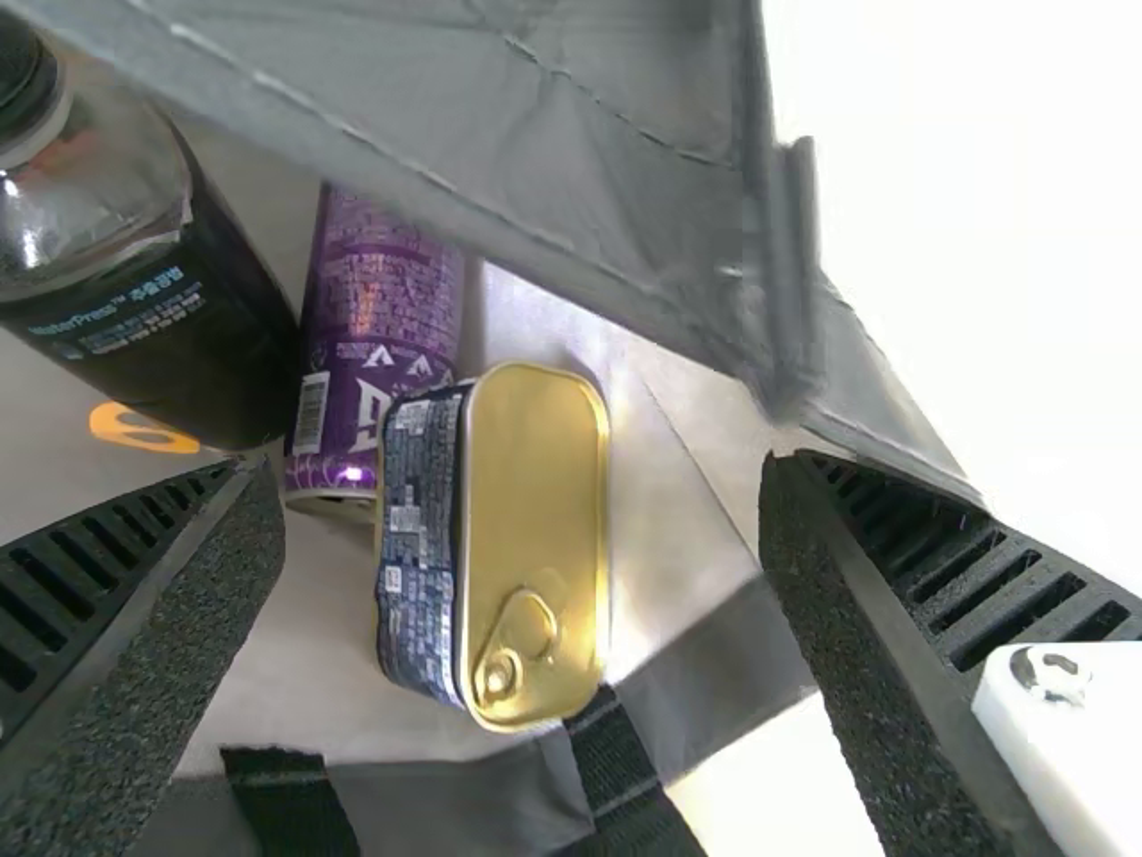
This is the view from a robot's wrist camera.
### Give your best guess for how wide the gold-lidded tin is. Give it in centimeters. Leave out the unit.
7.6

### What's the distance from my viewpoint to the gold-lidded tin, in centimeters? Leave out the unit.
20.1

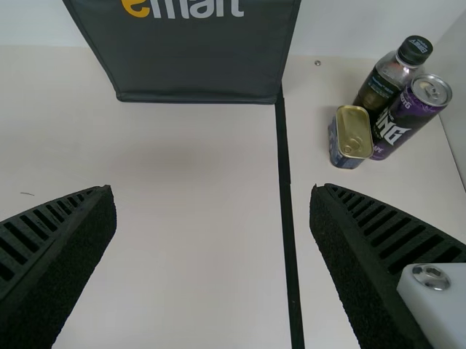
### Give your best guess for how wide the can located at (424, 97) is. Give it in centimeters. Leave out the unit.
5.2

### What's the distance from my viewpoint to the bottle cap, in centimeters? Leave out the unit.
38.4

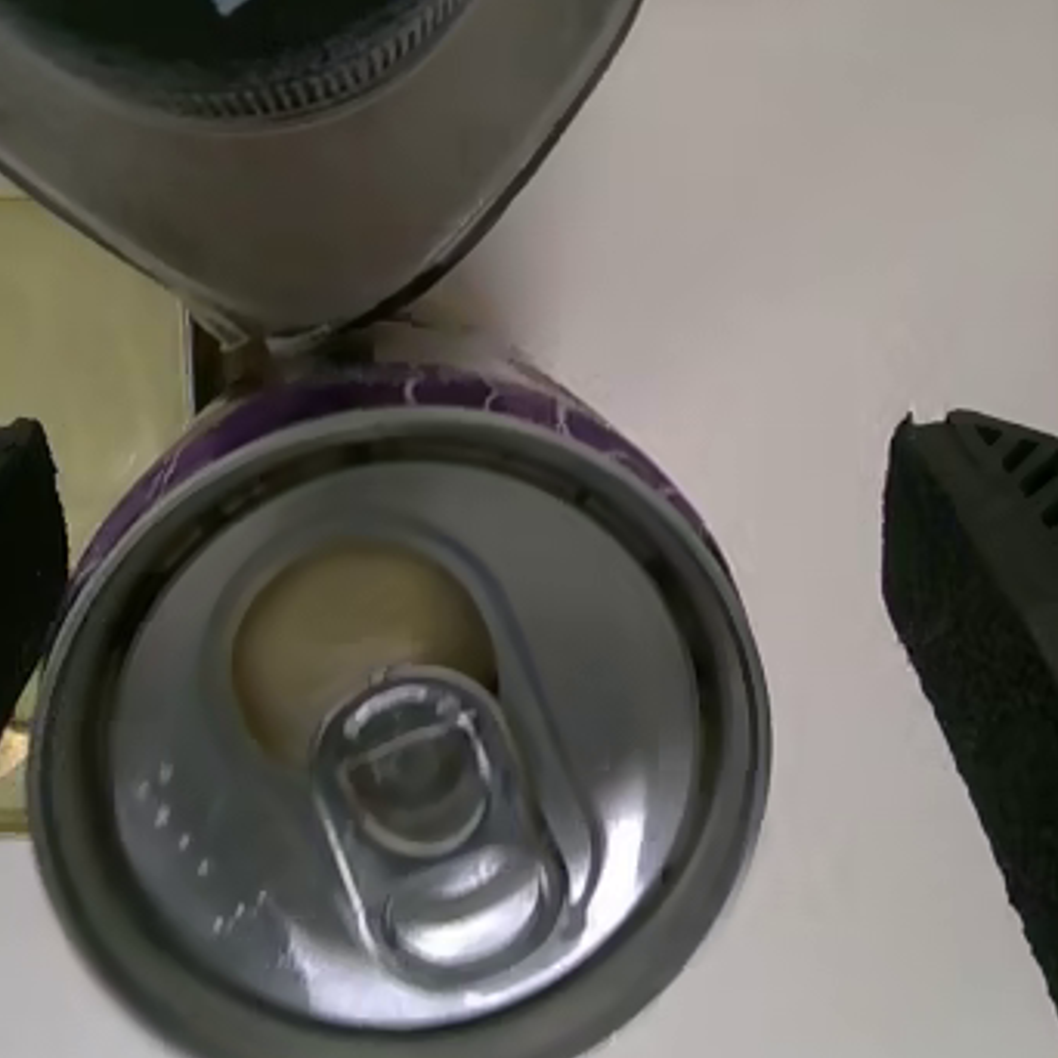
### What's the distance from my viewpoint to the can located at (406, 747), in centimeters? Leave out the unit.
9.0

